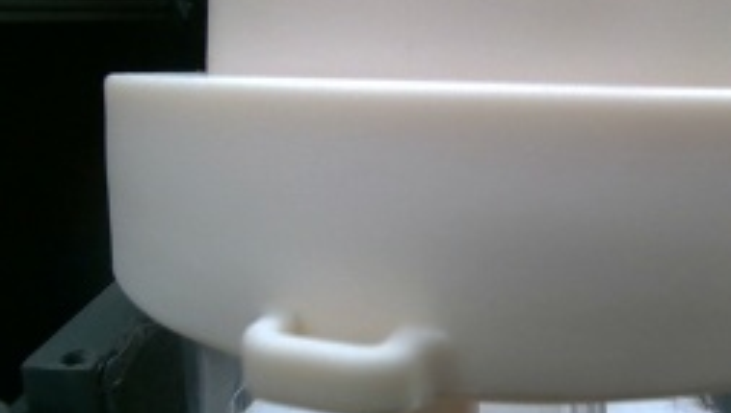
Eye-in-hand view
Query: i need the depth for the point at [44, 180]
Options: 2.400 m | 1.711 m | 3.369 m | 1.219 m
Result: 1.219 m
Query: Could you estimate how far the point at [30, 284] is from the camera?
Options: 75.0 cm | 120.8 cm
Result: 120.8 cm
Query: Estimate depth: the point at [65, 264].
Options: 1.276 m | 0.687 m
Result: 1.276 m
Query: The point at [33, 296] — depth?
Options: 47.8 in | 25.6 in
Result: 47.8 in
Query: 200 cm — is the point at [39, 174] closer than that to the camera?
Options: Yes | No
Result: Yes
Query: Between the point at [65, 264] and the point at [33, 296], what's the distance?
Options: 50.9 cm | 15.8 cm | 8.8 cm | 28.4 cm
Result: 8.8 cm
